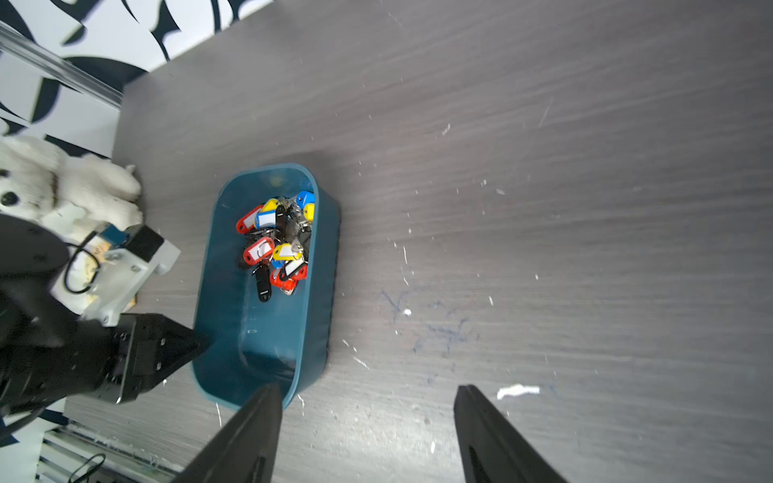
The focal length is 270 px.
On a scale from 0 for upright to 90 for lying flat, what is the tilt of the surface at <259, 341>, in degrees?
82 deg
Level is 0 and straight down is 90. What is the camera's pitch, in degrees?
64 deg
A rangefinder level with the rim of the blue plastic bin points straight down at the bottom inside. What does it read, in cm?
6 centimetres
